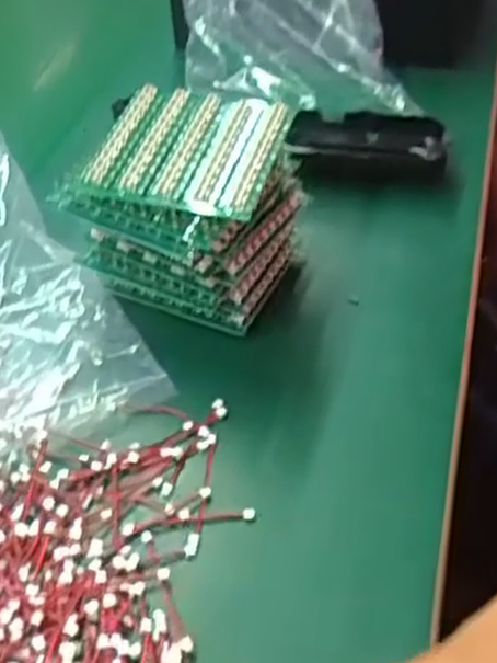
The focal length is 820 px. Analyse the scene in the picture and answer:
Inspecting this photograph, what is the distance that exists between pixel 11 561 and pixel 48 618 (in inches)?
1.31

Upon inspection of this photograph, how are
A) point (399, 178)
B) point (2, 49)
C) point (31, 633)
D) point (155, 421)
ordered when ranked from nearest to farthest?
1. point (31, 633)
2. point (155, 421)
3. point (399, 178)
4. point (2, 49)

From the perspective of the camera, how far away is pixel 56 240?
0.492 metres

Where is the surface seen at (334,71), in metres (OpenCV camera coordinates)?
(0.063, -0.191, 0.589)

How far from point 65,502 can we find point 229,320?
0.421ft

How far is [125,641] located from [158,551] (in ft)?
0.145

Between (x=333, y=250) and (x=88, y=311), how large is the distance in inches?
5.96

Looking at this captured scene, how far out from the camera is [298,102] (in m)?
0.581

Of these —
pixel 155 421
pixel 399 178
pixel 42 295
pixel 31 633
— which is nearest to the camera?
pixel 31 633

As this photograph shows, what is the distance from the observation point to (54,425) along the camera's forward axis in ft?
1.342

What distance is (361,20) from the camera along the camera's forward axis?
0.585 meters

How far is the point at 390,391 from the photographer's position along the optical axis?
45.6cm

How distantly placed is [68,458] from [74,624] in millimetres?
86

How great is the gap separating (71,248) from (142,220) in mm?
101

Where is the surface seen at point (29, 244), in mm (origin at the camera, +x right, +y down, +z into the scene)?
(-134, -53, 498)

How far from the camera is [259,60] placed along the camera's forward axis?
59.0cm

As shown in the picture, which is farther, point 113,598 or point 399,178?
point 399,178

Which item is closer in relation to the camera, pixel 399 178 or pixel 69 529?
pixel 69 529

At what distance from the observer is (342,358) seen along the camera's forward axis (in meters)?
0.454

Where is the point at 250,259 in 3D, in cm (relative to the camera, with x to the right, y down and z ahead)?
(0.1, -3.8, 42.4)

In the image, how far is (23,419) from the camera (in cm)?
40.7

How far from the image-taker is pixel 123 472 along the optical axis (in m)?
0.389

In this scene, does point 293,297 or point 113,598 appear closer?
point 113,598
